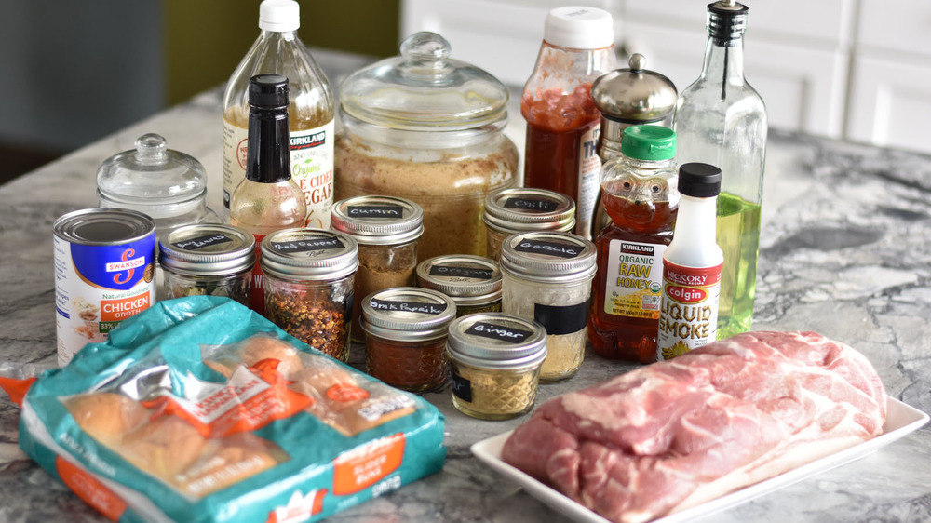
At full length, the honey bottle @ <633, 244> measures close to 18 cm.
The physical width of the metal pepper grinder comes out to 7 cm.
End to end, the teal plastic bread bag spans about 28 cm.
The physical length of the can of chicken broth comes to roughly 12 cm.
